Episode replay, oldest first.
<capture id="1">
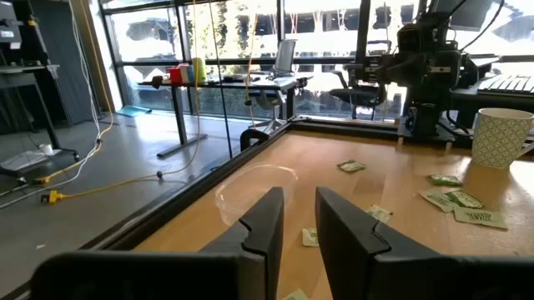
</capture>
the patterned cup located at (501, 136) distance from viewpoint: 510 mm
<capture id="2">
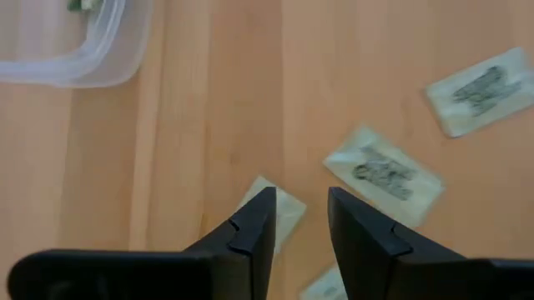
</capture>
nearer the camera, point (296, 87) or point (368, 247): Point (368, 247)
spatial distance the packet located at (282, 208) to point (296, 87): 82 mm
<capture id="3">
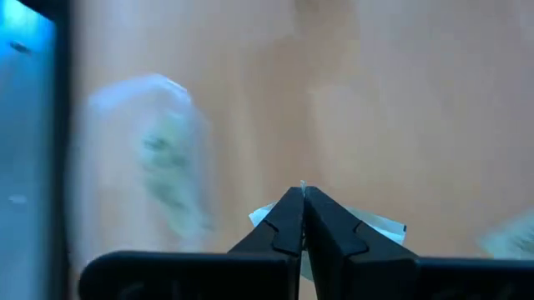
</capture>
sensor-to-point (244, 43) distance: 234 mm
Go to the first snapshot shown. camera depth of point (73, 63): 3498 mm
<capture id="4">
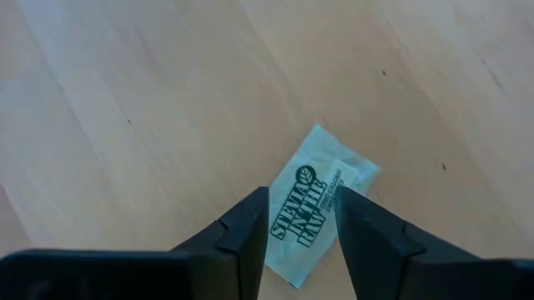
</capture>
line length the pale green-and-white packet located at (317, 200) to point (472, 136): 74 mm
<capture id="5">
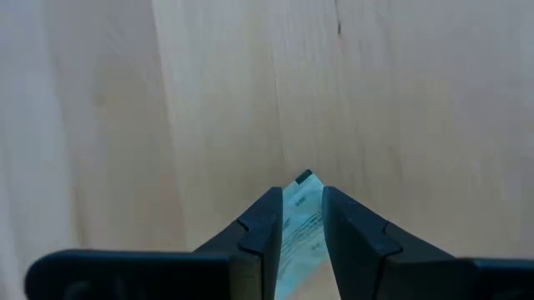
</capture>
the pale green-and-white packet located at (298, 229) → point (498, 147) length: 96 mm
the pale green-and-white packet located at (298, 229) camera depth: 125 mm
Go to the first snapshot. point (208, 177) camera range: 513 mm
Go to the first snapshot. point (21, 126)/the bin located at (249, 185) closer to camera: The bin located at (249, 185)
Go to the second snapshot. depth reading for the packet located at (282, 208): 171 mm
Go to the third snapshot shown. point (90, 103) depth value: 276 mm
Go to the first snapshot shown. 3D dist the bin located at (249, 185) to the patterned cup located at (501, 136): 487 mm
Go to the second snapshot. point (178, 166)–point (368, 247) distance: 145 mm
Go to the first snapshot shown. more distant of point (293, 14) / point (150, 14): Point (150, 14)
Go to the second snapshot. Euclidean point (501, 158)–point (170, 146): 214 mm
